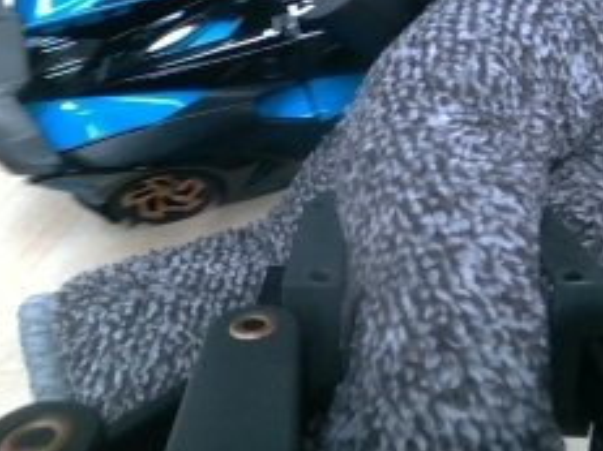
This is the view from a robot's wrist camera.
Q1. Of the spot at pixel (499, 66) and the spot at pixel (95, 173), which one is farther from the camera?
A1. the spot at pixel (95, 173)

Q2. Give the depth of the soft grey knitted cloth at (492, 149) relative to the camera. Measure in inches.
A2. 2.7 inches

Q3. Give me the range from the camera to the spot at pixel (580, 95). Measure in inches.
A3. 3.0 inches

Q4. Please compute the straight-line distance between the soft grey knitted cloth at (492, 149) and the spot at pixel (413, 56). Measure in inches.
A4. 0.7 inches

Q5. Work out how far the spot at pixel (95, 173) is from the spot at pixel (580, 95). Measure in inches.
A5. 3.3 inches

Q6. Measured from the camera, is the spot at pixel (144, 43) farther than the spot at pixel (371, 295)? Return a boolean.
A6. true

